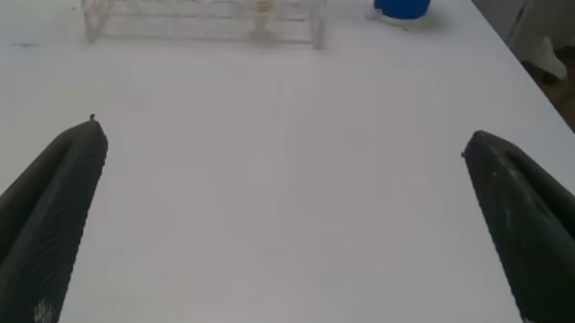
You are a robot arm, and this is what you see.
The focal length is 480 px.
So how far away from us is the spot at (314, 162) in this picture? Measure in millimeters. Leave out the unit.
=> 355
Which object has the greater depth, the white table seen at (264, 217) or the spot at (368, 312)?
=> white table seen at (264, 217)
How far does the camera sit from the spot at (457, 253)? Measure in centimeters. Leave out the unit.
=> 30.5
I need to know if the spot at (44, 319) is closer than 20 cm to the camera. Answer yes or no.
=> yes
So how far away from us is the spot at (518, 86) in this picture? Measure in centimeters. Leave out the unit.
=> 45.2
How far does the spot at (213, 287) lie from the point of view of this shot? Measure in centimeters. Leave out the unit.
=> 27.1
